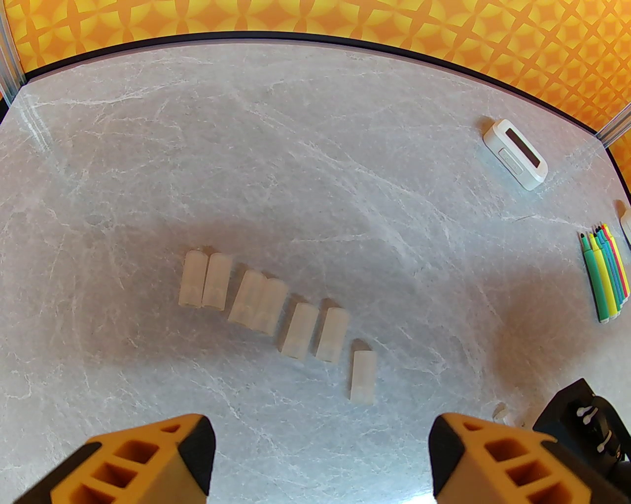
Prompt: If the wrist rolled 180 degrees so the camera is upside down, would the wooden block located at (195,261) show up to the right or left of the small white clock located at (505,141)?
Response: right

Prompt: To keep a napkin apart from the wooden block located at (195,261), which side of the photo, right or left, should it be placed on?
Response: right

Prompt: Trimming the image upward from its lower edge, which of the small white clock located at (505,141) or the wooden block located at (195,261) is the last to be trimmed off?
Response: the small white clock

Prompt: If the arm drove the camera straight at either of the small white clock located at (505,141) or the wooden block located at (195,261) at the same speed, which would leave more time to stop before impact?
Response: the small white clock

